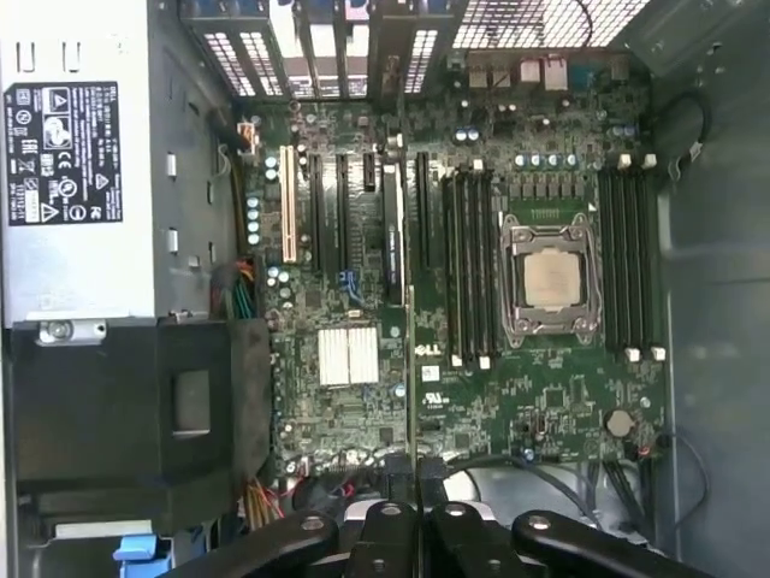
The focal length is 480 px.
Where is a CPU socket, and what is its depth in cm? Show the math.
Position in the image: (551, 279)
Edge pixels: (549, 226), (551, 334)
Size in the image = sqrt((551 - 549)**2 + (334 - 226)**2) = 108 px
Actual size ~ 8.3 cm
Distance from the camera = focal length * actual size / size in the image = 480 * 8.3 / 108 = 36.9 cm
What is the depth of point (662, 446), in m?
0.37
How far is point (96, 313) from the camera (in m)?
0.21
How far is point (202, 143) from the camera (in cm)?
29.1
